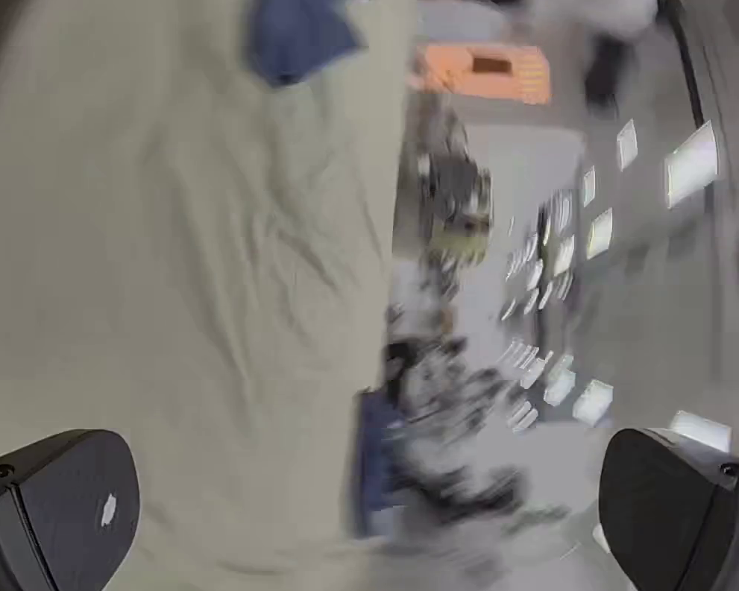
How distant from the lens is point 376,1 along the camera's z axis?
0.612 meters

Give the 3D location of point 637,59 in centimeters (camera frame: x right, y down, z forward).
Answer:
(450.6, -375.4, 536.0)

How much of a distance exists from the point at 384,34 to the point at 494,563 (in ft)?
12.132

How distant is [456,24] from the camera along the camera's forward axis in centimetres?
268.6

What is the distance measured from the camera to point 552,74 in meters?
6.693

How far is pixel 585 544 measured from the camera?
119.77 inches

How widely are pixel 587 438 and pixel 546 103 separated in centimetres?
580.1

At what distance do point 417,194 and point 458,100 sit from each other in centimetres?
277.4

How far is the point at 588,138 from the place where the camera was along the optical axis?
6634 mm

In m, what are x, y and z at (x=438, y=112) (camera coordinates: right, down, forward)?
(1.191, -3.111, 6.742)

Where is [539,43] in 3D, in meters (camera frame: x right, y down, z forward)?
(3.299, -4.718, 6.686)

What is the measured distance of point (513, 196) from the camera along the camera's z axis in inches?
277.29

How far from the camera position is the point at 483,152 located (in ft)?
23.268

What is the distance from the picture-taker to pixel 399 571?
299.3 cm

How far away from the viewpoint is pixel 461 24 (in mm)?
2666
